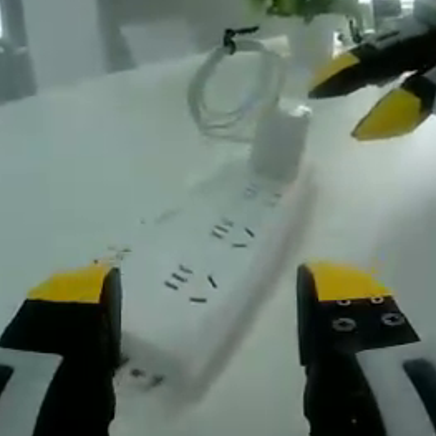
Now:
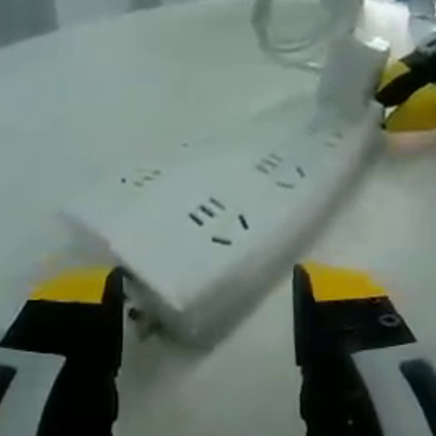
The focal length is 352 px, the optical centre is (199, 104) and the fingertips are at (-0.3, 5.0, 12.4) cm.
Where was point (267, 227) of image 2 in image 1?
[232, 284]
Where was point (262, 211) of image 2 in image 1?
[225, 270]
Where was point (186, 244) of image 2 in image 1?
[168, 306]
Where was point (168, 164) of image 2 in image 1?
[138, 240]
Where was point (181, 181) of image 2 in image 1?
[151, 254]
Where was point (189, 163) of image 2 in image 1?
[156, 236]
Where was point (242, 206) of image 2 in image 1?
[208, 268]
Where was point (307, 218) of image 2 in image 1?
[263, 271]
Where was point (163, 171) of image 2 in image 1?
[132, 248]
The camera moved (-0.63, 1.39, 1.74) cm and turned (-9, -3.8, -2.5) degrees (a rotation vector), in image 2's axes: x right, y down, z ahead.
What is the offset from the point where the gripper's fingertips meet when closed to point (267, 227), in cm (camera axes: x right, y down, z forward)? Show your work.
In image 1: (232, 284)
Lens distortion: too large to triangulate
Depth ≈ 13.9 cm
Right of the camera ≈ 2.9 cm
Down from the camera ≈ 5.2 cm
Offset = (right, down, depth) − fingertips = (2.9, 5.2, 13.9) − (-0.3, 5.0, 12.4) = (3.2, 0.2, 1.5) cm
If I closed now, would that point be between the fingertips? maybe
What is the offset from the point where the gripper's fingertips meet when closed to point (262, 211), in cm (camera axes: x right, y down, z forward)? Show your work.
In image 1: (225, 270)
Lens distortion: large, but it mostly cancels out here
With the camera's turn undone = (225, 270) rotated by (9, 3.8, 2.5) degrees = (241, 209)
Shift in x = 241 − 262 = -21 px
Pixels from centre = 241 − 199 = 42 px
Depth = (focal length × move right − pixels from centre × move ahead) / shift = (352 × (-0.63) − 42 × 1.74) / (-21) = (-221.76 − 73.08) / (-21) = -294.84 / (-21) = 14.0 cm
Right of the camera ≈ 2.6 cm
Down from the camera ≈ 4.5 cm
Offset = (right, down, depth) − fingertips = (2.6, 4.5, 14.0) − (-0.3, 5.0, 12.4) = (2.9, -0.5, 1.6) cm
If I closed now, would that point be between the fingertips? no
